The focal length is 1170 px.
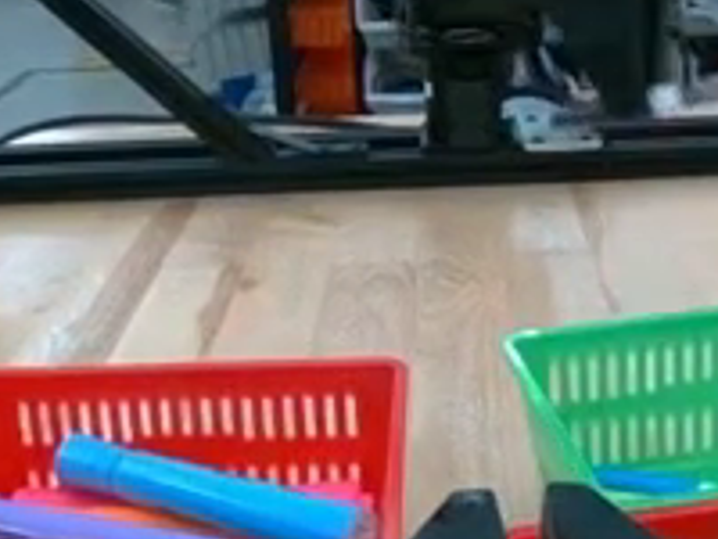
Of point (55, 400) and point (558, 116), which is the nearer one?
point (55, 400)

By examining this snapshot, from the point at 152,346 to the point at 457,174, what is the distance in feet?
0.88

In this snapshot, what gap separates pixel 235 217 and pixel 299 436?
1.101 feet

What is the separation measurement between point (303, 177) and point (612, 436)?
15.08 inches

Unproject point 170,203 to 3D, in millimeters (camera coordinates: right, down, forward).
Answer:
(-120, -42, 764)

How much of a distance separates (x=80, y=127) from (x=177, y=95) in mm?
167

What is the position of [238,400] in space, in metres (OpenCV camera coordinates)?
(-0.041, 0.045, 0.403)

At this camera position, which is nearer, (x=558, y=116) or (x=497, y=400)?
(x=497, y=400)

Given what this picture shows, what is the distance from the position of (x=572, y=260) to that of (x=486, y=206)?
0.10 metres

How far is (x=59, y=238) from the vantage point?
71.0 centimetres

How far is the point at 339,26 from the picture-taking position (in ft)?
9.11

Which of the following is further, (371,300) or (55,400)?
(371,300)

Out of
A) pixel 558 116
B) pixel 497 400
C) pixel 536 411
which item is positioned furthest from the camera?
pixel 558 116

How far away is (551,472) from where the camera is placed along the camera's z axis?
1.316 ft

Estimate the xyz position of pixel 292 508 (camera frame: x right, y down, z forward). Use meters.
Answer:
(-0.020, 0.072, 0.351)

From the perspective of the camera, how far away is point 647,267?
603mm

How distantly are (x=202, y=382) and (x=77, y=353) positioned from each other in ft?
0.57

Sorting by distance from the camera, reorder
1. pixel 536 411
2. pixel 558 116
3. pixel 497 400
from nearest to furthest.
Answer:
1. pixel 536 411
2. pixel 497 400
3. pixel 558 116

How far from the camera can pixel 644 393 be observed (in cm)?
41.8

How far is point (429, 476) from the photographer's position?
43.3 centimetres

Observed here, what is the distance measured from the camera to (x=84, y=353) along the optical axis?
0.56m

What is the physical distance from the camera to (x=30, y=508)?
0.37 metres

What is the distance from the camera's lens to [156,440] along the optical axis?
1.343 feet
